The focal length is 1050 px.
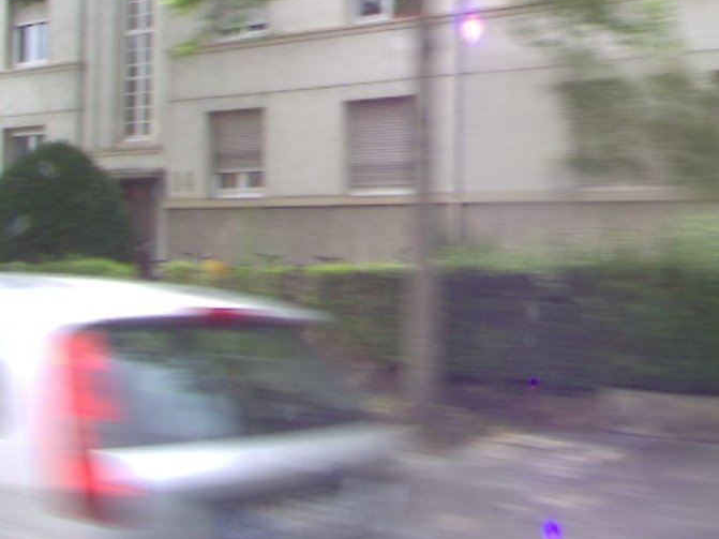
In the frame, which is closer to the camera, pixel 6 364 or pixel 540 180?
pixel 6 364

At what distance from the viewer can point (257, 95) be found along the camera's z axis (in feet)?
68.2

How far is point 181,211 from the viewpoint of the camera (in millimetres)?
22167

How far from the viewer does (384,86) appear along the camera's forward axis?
18837mm

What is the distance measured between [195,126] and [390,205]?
5.29m

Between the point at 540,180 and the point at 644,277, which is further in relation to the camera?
the point at 540,180

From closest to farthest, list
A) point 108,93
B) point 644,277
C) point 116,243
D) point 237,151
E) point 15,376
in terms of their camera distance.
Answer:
point 15,376
point 644,277
point 116,243
point 237,151
point 108,93

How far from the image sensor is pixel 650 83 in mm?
15597

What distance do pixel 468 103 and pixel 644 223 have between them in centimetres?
381

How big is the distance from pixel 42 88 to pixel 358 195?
957 cm

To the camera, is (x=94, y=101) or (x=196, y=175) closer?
(x=196, y=175)

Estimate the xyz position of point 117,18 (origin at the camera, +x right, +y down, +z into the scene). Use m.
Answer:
(-5.27, -5.33, 23.89)

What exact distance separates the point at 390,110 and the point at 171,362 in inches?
587

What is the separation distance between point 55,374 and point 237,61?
18.6 m

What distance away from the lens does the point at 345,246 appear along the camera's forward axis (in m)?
19.4

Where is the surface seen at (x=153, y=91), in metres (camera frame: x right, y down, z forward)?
(-4.39, -3.74, 23.46)

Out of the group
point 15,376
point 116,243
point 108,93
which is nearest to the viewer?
point 15,376

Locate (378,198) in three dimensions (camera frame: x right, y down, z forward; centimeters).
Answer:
(36, -122, 1884)

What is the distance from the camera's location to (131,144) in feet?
77.7

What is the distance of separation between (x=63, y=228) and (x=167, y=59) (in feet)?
24.1

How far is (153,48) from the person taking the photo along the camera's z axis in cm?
2346

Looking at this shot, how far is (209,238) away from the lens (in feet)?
71.0

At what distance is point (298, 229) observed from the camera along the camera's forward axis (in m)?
20.1
